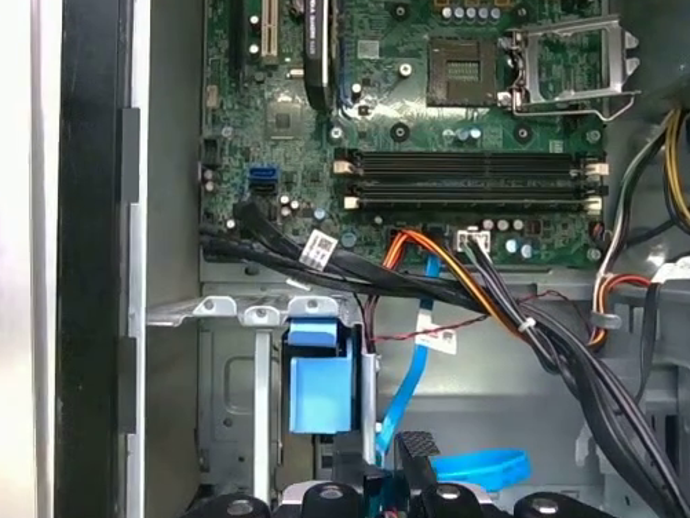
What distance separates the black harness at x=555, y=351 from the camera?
27.1 cm, roughly.
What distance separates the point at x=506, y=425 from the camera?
34.9 cm, roughly.
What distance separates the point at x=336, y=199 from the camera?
33.0 cm, roughly.
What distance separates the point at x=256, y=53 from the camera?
32.1 cm, roughly.
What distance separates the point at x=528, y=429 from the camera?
34.9 cm, roughly.
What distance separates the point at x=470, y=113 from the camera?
33.1 cm, roughly.
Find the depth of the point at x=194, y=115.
The point at x=194, y=115 sits about 31.9 cm away.
